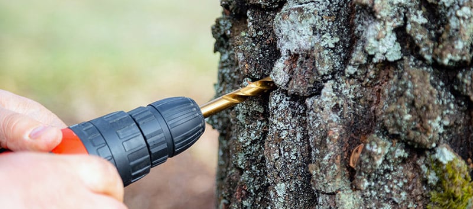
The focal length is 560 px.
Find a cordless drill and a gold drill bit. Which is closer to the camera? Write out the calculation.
Cordless drill: pixel (149, 130), depth ≈ 37.7 cm
Gold drill bit: pixel (237, 96), depth ≈ 43.9 cm
Comparison: 37.7 < 43.9
Closer: cordless drill
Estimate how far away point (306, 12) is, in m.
0.396
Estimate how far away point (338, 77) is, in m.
0.389
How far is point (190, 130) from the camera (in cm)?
39.9
